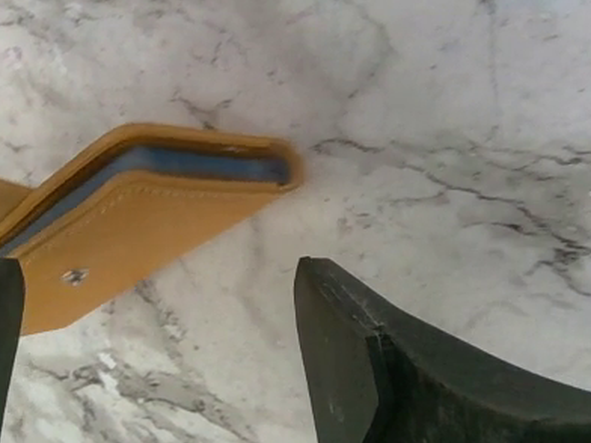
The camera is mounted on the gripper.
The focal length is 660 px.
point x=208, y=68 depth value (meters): 0.20
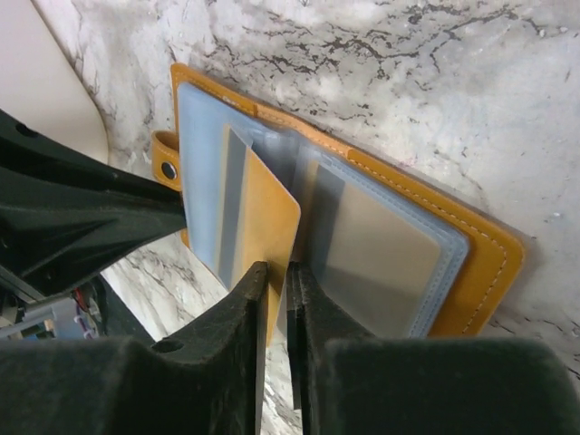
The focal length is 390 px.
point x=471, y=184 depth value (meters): 0.10
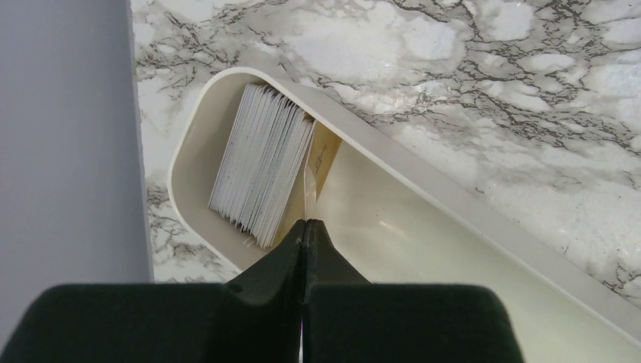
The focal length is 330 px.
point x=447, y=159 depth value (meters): 0.21
